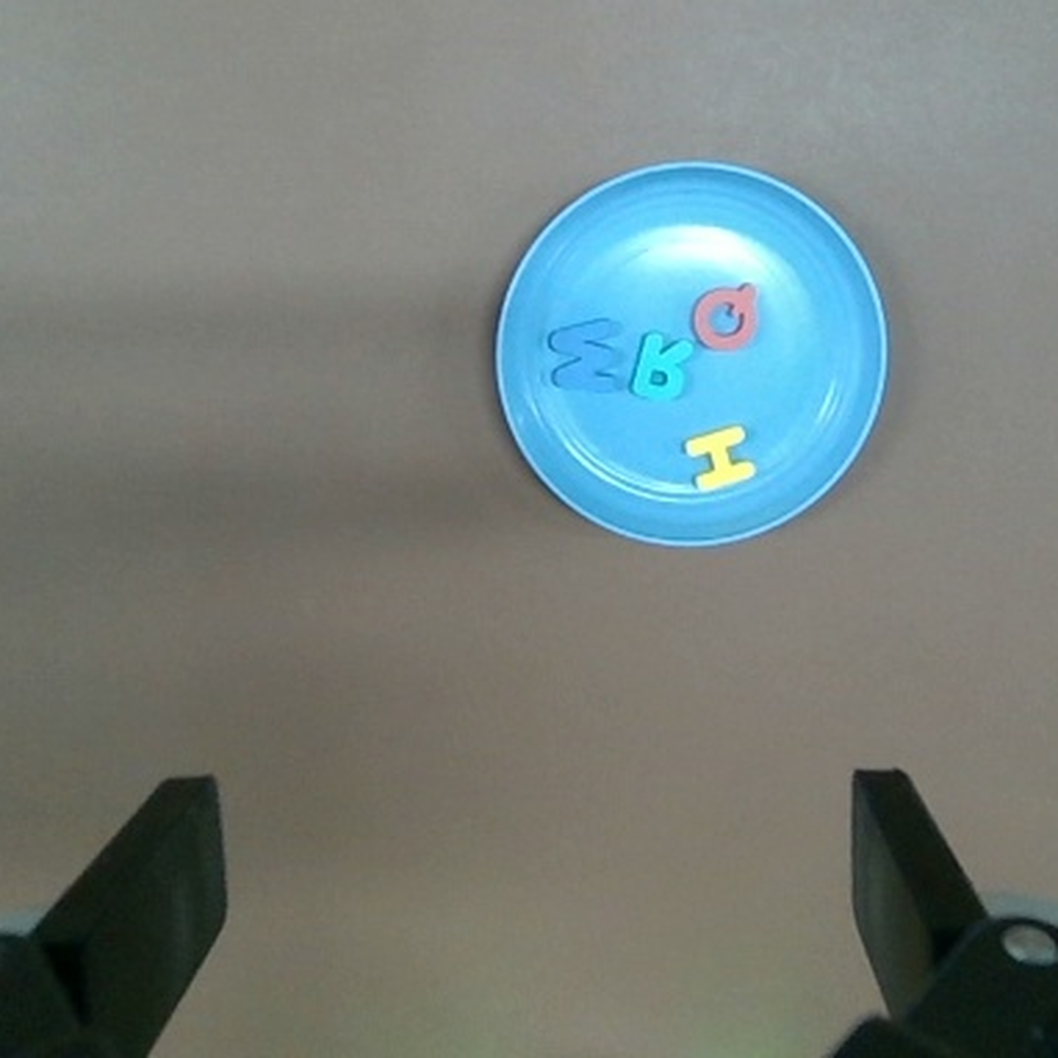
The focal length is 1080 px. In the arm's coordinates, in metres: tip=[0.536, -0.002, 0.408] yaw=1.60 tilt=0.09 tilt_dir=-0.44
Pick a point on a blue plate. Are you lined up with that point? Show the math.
Blue plate: pixel (787, 270)
Spot straight below the gripper: (613, 358)
Error right in the image ≈ 0.090 m
Error up in the image ≈ 0.044 m
Image right, in the arm's axes = (cos(yaw), sin(yaw)) = (cos(1.60), sin(1.60)) = (-0.029, 1.000)
Image up, in the arm's axes = (-sin(yaw), cos(yaw)) = (-1.000, -0.029)
Move = error right × image right + error up × image up = 0.090 × (-0.029, 1.000) + 0.044 × (-1.000, -0.029) = (-0.047, 0.089) m
Target = tip + move = (0.536, -0.002) + (-0.047, 0.089) = (0.489, 0.087) m
Length of the move = √((-0.047)² + 0.089²) = 0.101 m
Lined up (within 0.02 m)? 0.101 ≥ 0.02, so no
